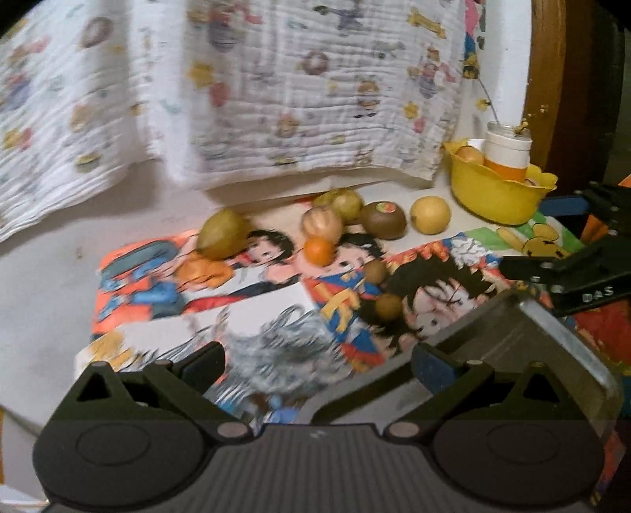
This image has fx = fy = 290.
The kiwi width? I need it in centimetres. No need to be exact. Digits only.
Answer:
6
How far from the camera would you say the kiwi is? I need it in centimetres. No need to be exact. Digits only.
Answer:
36
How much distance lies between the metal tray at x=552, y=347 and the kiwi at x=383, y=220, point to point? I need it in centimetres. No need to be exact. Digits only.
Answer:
26
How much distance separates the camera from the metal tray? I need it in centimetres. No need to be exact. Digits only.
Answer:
24
